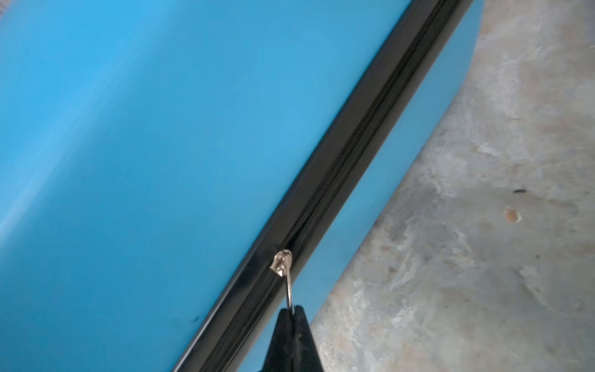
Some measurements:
- How far sideways must you move the gripper to be aligned with the black zipper near (x=348, y=180)? Reply in plain English.
- Roughly 3.1 centimetres right.
- Am I supposed to move up or down in my camera frame to point at the black zipper near (x=348, y=180)? Reply in plain English.
- Up, in its own frame.
- In the direction the gripper is pointing, how far off is the black zipper near (x=348, y=180)? Reply in plain English.
- 3.3 centimetres.
